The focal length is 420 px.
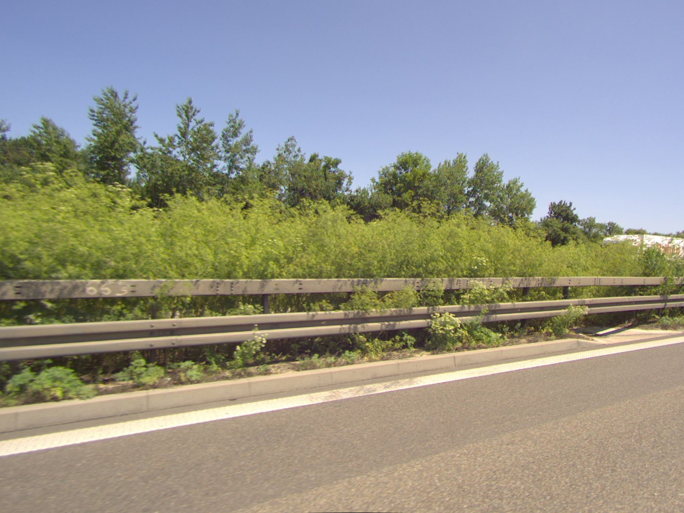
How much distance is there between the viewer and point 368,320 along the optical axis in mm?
6064

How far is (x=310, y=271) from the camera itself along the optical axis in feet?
19.6

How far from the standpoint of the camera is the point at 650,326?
966 centimetres

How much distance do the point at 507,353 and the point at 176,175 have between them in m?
31.4

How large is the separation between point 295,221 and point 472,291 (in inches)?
125

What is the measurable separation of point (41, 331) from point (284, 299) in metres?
2.81

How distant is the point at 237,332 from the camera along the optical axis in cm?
508

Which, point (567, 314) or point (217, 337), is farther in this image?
point (567, 314)

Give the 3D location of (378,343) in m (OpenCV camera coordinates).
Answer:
(0.53, 1.22, 6.09)

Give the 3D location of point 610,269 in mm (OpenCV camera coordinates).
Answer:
(6609, 313, 10105)

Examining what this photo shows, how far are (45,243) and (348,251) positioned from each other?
3.60 metres

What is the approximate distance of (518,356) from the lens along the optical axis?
6387 mm

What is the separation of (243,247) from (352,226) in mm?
1719

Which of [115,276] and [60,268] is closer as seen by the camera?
[60,268]

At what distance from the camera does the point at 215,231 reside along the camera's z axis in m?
5.92

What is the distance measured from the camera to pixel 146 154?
92.9 feet

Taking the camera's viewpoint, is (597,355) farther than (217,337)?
Yes

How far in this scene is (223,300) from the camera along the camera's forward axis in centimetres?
544

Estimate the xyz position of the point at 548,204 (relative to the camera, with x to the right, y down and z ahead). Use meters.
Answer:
(26.93, -6.49, 53.82)

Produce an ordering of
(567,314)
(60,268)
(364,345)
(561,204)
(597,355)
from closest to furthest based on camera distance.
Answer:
(60,268)
(364,345)
(597,355)
(567,314)
(561,204)

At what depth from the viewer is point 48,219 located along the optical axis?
491cm

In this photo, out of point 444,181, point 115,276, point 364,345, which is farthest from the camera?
point 444,181

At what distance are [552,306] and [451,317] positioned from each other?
2.94 m
